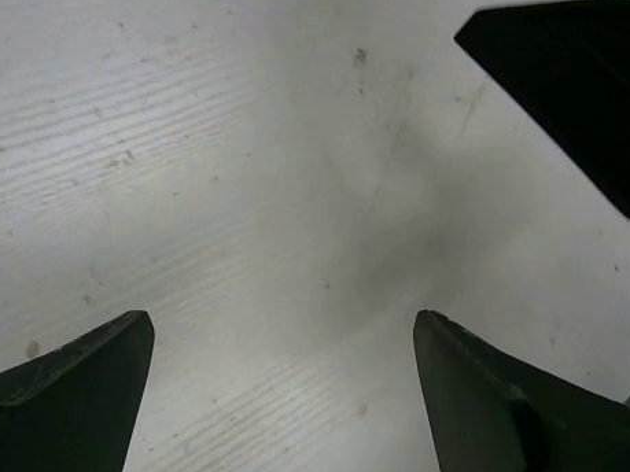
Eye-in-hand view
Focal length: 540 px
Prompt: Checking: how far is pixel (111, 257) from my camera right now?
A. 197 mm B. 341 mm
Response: A. 197 mm

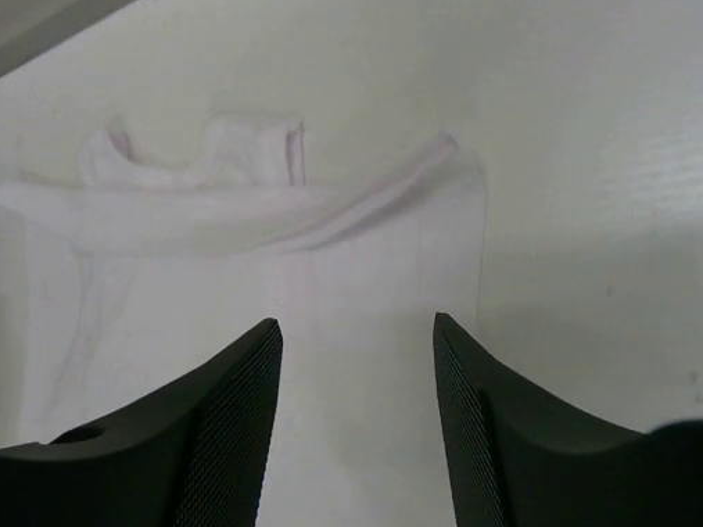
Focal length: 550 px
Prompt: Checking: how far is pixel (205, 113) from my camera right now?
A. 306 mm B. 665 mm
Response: A. 306 mm

